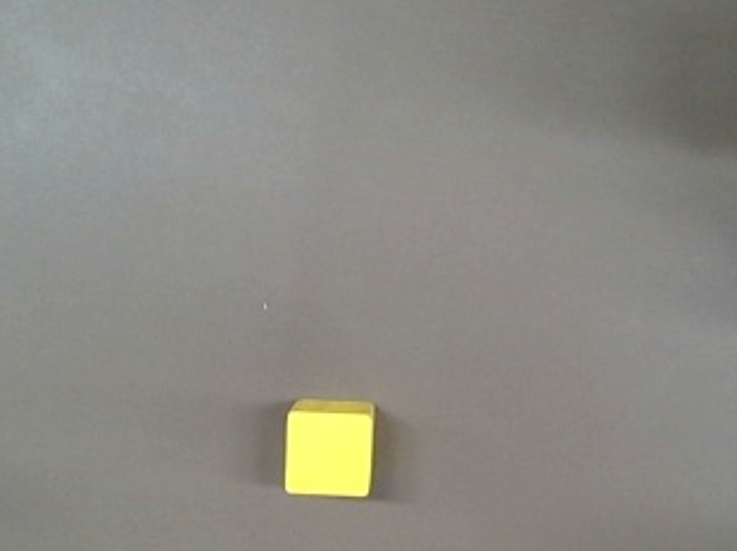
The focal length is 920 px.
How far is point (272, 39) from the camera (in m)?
0.56
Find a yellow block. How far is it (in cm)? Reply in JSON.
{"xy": [329, 435], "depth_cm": 53.7}
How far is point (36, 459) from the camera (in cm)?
59.5
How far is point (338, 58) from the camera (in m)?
0.56
